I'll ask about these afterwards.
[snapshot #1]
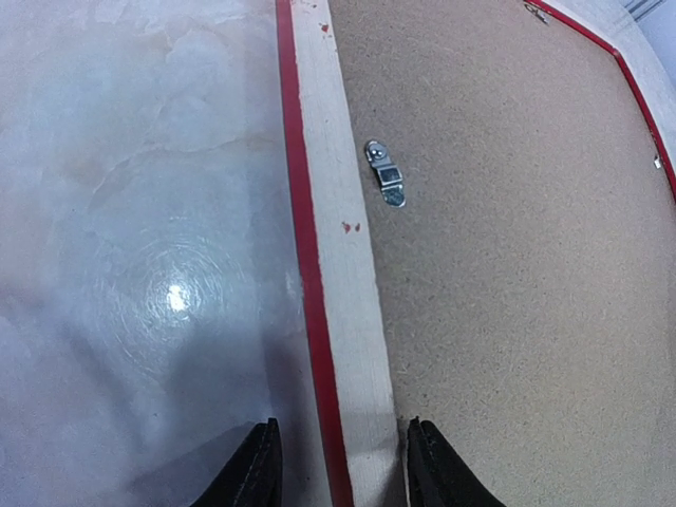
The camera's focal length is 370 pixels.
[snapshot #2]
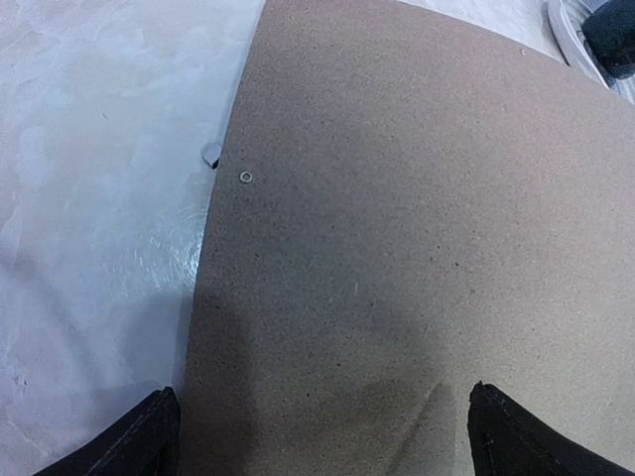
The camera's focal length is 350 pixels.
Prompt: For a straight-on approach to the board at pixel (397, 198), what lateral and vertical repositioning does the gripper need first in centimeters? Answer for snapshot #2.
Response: 2.8 cm right / 4.5 cm up

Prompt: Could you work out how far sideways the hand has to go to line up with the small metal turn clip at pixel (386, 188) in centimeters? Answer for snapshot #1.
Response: 1.4 cm right

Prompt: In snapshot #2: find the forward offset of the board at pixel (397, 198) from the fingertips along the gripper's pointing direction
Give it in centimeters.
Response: Approximately 5.5 cm

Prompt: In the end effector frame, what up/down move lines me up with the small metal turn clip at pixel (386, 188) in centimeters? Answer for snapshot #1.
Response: 5.4 cm up

